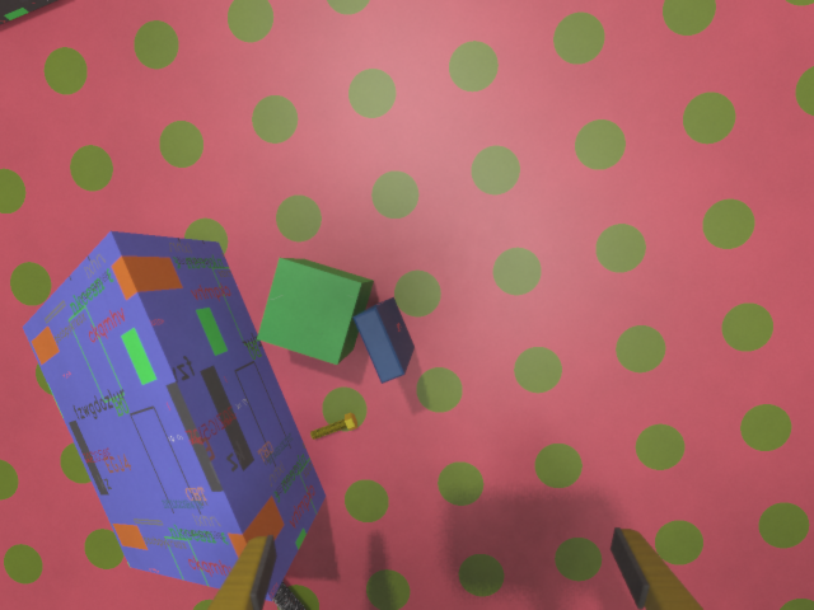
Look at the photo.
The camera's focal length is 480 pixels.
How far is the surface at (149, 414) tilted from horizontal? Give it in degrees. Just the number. 34
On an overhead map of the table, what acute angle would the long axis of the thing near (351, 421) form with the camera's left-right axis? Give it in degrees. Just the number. 22
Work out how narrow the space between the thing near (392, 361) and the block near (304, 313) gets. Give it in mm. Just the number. 5
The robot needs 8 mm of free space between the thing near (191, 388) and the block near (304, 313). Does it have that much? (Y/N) Y.
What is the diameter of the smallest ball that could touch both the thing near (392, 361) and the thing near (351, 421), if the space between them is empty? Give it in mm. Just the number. 39
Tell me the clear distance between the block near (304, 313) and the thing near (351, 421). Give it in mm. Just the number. 32
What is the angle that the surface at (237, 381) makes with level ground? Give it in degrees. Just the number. 90
